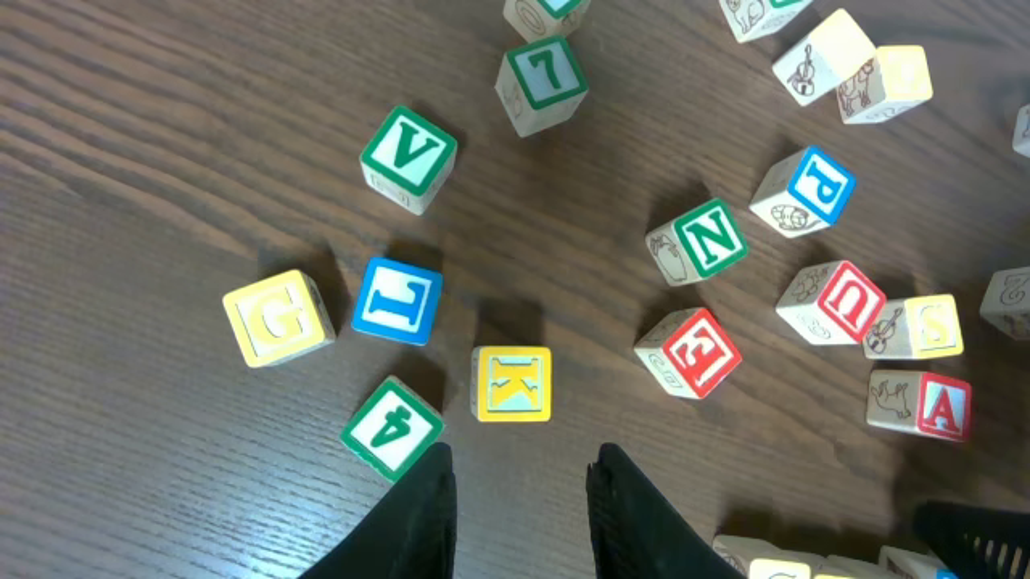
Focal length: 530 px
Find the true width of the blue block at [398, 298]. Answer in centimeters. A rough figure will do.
The blue block at [398, 298]: about 3 cm.

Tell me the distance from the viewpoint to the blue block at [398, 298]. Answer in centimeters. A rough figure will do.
21 cm, roughly.

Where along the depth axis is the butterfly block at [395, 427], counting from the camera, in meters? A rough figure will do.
It's about 0.20 m away.

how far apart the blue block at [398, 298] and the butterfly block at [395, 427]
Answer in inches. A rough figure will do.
They're about 2 in apart.

